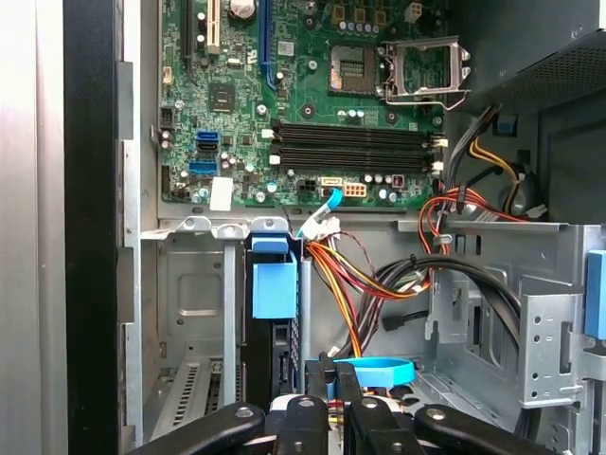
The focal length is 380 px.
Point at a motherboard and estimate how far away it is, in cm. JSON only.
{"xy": [276, 118], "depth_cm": 31.2}
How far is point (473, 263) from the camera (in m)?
0.27
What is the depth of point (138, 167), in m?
0.15
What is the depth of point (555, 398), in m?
0.20
